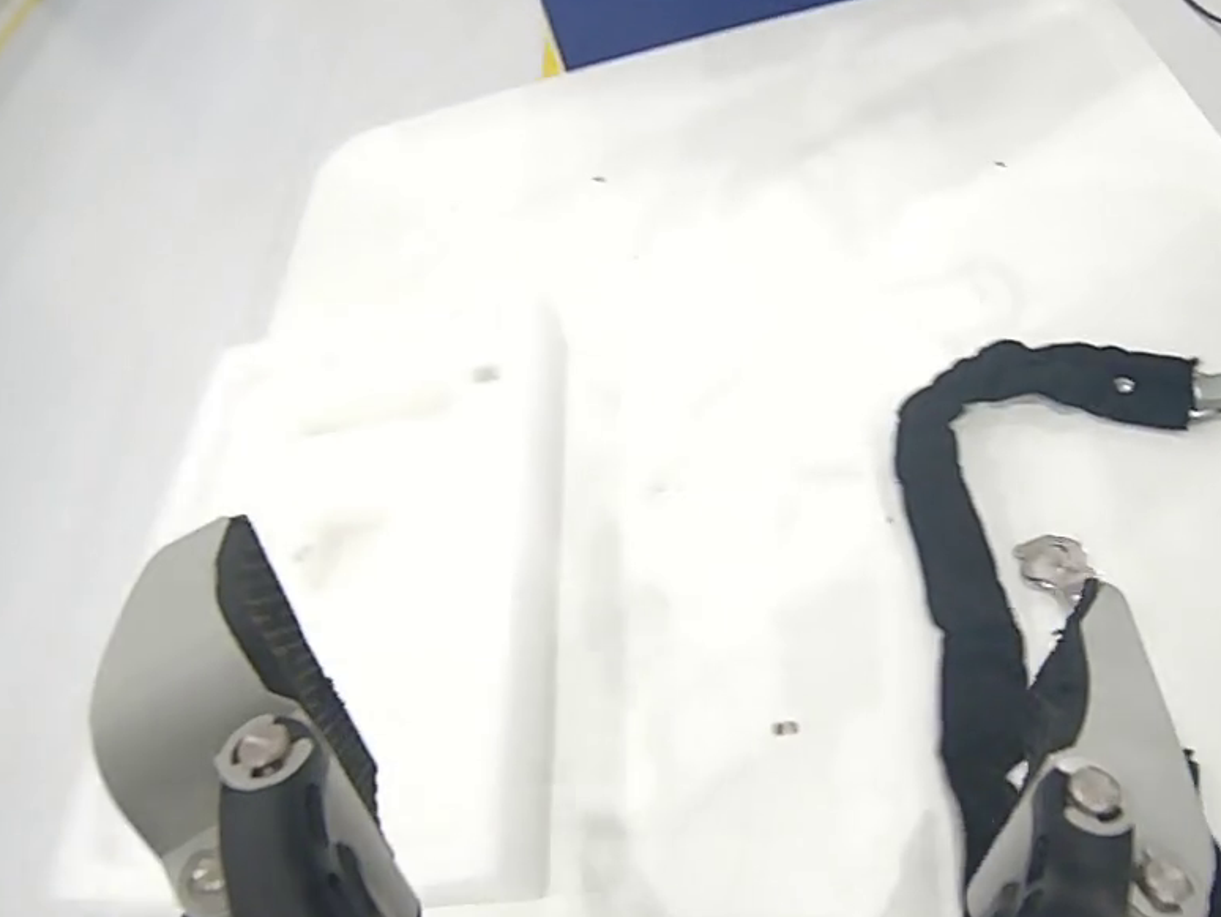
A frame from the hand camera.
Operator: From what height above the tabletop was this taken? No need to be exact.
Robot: 302 millimeters.
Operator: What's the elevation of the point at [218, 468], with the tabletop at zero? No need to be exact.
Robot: 36 millimeters.
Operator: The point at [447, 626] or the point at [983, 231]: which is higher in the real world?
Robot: The point at [447, 626].
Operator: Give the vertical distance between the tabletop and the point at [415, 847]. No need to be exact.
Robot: 40 millimeters.
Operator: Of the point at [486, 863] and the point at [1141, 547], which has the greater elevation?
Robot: The point at [486, 863].
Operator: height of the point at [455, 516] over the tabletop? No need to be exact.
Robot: 33 millimeters.
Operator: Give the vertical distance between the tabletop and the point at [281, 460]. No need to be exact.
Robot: 33 millimeters.
